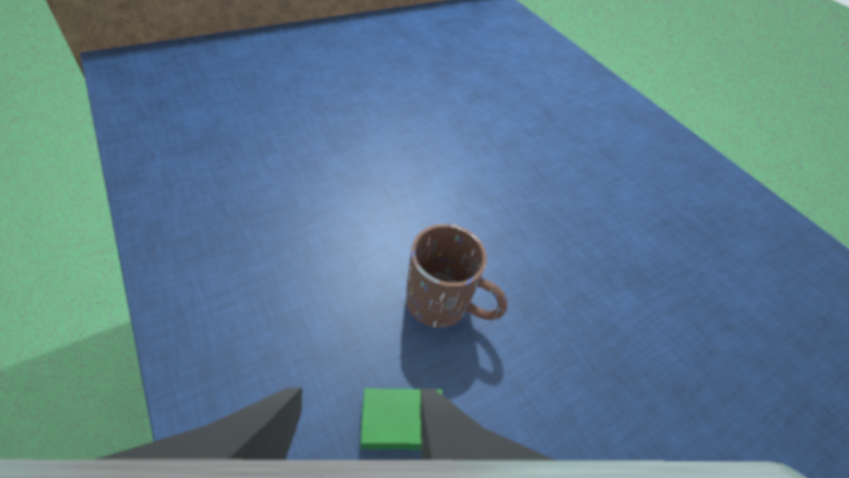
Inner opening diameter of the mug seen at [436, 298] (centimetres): 6.7 centimeters
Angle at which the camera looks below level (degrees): 52°
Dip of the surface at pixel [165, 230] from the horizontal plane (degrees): 0°
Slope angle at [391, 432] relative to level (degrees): 0°
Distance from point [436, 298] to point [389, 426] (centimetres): 11.9 centimeters
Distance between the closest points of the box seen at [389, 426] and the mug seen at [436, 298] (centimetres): 7.0 centimeters
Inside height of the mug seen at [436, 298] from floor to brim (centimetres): 8.0 centimeters
